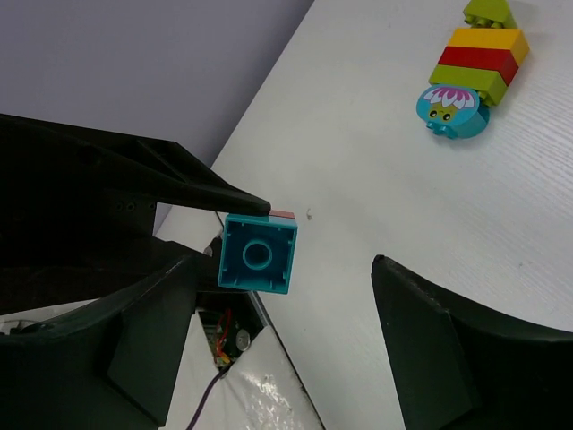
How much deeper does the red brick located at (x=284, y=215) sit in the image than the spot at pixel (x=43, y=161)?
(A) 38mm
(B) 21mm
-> (A) 38mm
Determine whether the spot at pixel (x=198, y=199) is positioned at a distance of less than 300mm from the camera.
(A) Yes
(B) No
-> (A) Yes
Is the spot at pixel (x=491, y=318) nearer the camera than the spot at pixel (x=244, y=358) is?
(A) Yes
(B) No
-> (A) Yes
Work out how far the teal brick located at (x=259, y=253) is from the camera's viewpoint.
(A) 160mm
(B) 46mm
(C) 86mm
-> (A) 160mm
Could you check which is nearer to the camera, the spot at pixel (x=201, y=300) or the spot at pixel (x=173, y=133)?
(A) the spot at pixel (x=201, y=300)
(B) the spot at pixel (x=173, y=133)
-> (A) the spot at pixel (x=201, y=300)
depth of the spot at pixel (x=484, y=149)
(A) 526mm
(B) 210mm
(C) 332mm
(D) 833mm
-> (C) 332mm
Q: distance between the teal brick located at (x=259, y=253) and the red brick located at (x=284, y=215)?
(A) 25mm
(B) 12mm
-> (A) 25mm
